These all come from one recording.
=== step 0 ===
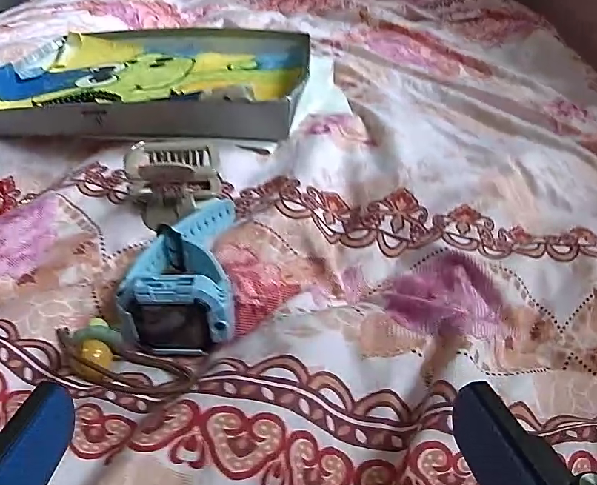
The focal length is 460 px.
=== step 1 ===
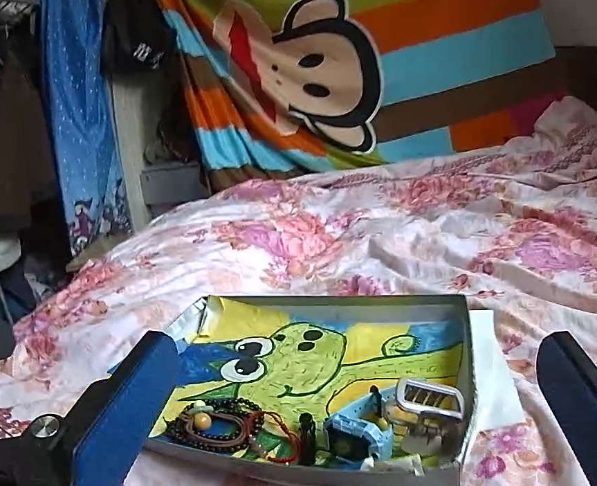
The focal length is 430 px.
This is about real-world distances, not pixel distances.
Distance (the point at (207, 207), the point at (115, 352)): 606 mm
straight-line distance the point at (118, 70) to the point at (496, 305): 1481 mm
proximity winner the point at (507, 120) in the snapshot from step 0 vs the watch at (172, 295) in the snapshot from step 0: the watch at (172, 295) in the snapshot from step 0
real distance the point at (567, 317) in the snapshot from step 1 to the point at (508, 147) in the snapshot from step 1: 1082 mm
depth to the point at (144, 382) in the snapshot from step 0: 184 mm
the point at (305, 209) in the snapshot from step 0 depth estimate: 285 mm
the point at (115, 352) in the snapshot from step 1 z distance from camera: 513 mm
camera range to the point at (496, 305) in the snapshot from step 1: 491 mm
